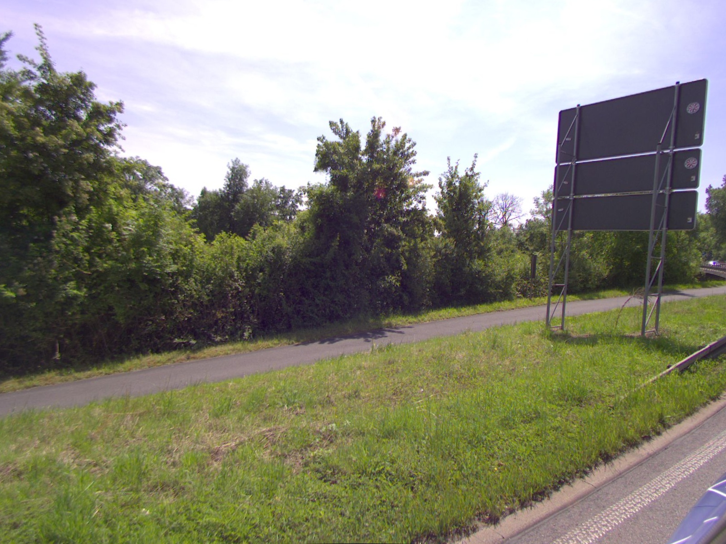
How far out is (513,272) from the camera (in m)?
18.8

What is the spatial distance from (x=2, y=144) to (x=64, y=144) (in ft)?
4.77

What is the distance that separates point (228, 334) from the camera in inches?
459

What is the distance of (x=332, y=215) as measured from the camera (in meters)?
14.0

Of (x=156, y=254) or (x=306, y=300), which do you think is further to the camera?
(x=306, y=300)

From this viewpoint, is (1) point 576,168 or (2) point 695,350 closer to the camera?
(2) point 695,350

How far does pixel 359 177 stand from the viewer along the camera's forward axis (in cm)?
1419

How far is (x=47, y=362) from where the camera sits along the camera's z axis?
9616mm

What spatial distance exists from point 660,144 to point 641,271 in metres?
17.9

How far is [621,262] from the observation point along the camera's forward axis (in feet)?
81.3

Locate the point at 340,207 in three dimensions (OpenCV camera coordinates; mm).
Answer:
(-698, -1959, 14135)

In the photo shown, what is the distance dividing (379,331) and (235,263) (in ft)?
14.6

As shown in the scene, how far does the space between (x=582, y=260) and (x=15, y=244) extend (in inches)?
889

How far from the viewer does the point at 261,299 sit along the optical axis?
46.2ft

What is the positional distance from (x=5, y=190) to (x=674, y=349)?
13.7m

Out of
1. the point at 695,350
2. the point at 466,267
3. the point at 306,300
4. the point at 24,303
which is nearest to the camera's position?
the point at 695,350

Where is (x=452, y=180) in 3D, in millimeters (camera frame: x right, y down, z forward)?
(3690, -3649, 18663)

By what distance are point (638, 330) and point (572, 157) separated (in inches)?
162

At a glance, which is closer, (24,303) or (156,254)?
(24,303)

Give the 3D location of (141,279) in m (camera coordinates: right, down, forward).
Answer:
(-5.67, 0.19, 11.53)

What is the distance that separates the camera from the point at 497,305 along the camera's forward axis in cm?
1657

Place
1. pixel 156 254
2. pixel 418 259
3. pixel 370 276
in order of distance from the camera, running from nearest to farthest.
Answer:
pixel 156 254 < pixel 370 276 < pixel 418 259

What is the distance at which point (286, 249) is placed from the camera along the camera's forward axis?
1341 centimetres
